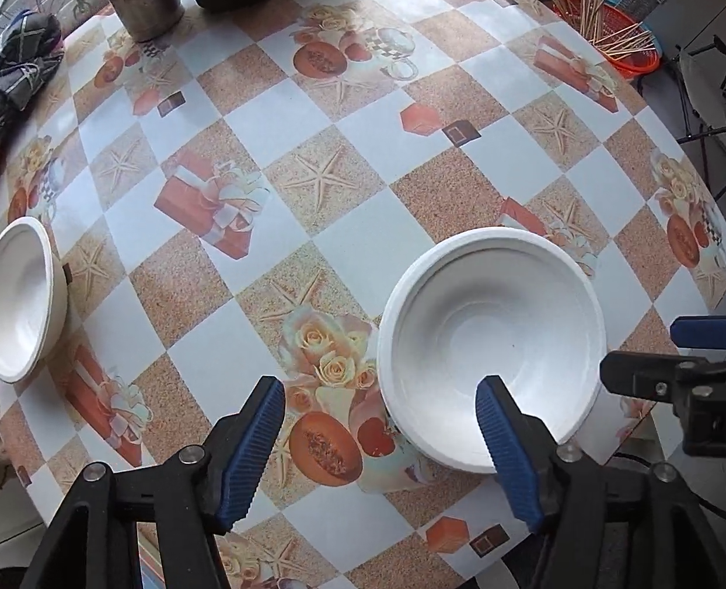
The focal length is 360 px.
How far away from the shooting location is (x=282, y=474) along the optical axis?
0.692ft

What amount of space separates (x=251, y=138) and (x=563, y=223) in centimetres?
24.5

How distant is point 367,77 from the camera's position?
0.256m

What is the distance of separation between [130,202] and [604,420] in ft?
1.329

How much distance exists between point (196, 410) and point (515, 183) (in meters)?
0.278

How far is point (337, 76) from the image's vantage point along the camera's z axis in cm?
25.7

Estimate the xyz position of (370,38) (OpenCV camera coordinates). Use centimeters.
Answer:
(0.4, -23.0, 26.4)

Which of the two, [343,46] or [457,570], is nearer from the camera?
[457,570]

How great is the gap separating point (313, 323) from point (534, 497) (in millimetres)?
180

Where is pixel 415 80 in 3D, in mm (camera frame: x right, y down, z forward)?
(41, -175, 256)

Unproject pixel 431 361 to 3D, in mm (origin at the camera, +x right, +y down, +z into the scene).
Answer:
(41, 41, 214)

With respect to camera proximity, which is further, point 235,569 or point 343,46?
point 343,46

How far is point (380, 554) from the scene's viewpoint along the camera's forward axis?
202 millimetres

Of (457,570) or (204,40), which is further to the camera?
(204,40)

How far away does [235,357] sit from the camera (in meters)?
0.223

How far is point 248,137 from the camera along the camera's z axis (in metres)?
0.248

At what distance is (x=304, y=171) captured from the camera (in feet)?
0.797

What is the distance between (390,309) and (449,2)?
331mm

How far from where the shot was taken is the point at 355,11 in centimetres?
27.1

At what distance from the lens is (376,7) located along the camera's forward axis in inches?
10.72
